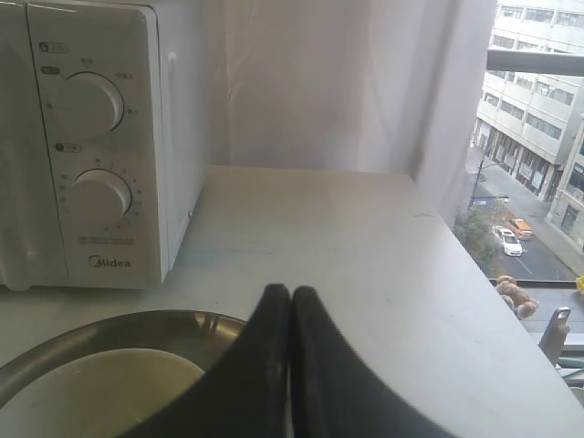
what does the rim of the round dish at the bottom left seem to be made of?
shiny metal
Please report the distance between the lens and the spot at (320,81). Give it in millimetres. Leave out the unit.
714
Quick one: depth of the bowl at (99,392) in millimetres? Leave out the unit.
260
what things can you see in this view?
there's a white midea microwave, a round metal pan or bowl, a white table, a stuffed toy by the window, and a street with cars outside.
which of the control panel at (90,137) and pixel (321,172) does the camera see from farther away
pixel (321,172)
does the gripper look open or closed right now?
it looks closed
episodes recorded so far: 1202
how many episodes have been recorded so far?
1202 episodes
